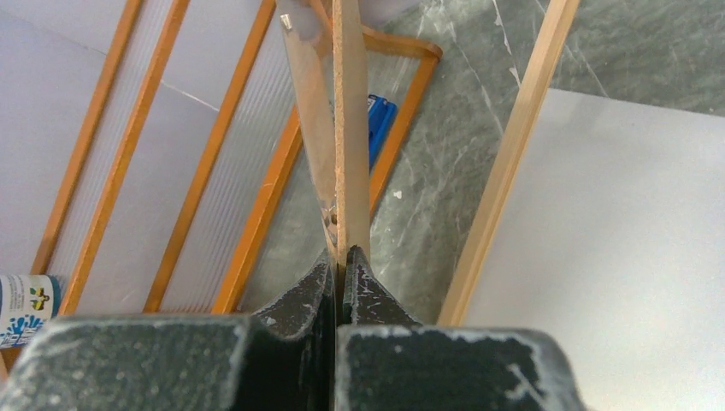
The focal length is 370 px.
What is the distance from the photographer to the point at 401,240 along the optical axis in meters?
0.486

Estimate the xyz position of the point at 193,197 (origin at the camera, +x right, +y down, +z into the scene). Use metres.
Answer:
(-0.215, -0.013, 0.471)

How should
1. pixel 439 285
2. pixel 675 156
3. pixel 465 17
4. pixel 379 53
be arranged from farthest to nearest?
pixel 379 53 > pixel 465 17 > pixel 439 285 > pixel 675 156

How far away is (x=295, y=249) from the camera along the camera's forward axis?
1.855 ft

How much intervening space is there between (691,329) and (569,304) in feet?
0.309

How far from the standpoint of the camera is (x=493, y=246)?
0.422 m

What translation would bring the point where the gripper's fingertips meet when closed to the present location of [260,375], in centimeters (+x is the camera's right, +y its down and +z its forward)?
(-0.4, 0.0, -11.2)

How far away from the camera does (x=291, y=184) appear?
1.930 ft

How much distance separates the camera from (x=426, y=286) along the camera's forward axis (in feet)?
1.501

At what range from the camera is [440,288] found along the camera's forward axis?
1.467 ft

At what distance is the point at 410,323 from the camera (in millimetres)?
77

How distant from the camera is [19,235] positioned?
0.419 m

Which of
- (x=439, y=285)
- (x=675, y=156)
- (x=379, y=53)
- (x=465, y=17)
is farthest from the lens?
(x=379, y=53)

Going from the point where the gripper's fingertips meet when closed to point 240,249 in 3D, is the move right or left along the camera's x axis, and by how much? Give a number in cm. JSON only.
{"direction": "left", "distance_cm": 12.8}

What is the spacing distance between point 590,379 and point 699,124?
263mm

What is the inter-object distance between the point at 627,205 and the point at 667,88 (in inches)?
4.79

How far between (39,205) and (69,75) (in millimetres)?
197

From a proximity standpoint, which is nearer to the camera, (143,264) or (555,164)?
(555,164)

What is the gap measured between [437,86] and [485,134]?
0.099 meters

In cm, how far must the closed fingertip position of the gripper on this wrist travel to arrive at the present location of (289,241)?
43.8

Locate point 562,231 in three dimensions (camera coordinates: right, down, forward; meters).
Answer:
(0.213, 0.025, 0.387)

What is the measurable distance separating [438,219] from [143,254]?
415 mm

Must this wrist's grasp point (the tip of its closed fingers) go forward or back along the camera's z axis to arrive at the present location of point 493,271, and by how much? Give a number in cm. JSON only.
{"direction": "forward", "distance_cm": 26.8}

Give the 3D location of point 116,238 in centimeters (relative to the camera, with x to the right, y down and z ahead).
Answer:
(-33.4, 4.2, 49.9)

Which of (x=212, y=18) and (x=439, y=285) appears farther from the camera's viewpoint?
(x=212, y=18)

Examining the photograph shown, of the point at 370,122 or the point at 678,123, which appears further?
the point at 370,122

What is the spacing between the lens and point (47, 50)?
0.498 meters
